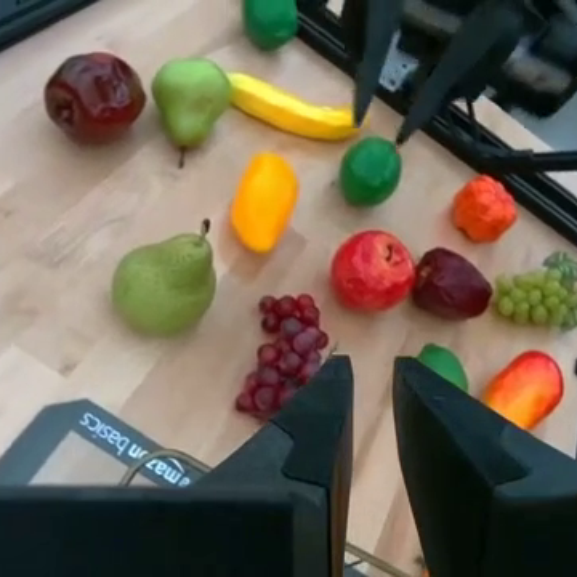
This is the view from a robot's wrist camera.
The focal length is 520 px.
### To crop the cucumber at (278,32) out of this picture while leaving the green pear at (164,279) in, which edge, left or right, should the crop come from?
Right.

### From the camera's view, can you rule out the cucumber at (278,32) being to the left of the green pear at (164,279)?
Yes.

### First claim: the green pear at (164,279) is nearer the camera than the cucumber at (278,32). Second claim: the cucumber at (278,32) is nearer the camera than the green pear at (164,279). Which is true, the second claim or the first claim?
The first claim.

### If the camera may only move in a straight line, which of the green pear at (164,279) or the cucumber at (278,32) is the shorter trip to bump?
The green pear.

